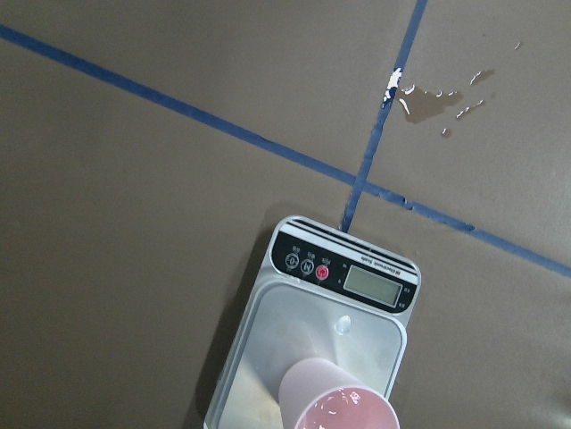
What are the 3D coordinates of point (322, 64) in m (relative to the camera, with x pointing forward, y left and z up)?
(0.381, -0.034, 0.140)

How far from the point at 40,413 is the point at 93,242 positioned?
0.15 meters

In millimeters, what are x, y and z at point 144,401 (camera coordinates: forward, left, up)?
(358, 122, -159)

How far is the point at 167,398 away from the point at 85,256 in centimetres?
14.2

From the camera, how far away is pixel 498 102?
0.42 meters

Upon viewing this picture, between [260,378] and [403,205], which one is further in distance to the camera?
[403,205]

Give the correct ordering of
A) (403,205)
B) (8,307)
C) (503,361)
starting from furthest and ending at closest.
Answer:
(503,361)
(403,205)
(8,307)

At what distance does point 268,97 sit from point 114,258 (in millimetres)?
193

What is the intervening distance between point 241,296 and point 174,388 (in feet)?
0.32

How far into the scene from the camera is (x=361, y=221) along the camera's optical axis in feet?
1.29

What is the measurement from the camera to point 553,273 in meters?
0.45

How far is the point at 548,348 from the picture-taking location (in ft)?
1.47

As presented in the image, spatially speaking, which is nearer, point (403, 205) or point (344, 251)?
point (344, 251)

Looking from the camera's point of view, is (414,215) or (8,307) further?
(414,215)

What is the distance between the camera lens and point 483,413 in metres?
0.43

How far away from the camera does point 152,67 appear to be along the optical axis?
0.35 m

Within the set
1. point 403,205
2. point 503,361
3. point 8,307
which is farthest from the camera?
point 503,361

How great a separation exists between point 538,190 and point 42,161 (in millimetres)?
475

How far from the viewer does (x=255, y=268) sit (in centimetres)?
37.4

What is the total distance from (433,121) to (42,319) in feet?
1.29

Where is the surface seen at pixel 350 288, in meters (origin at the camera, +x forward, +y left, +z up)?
(0.373, -0.058, -0.064)

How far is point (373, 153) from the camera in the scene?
0.40m

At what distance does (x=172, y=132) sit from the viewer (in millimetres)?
357
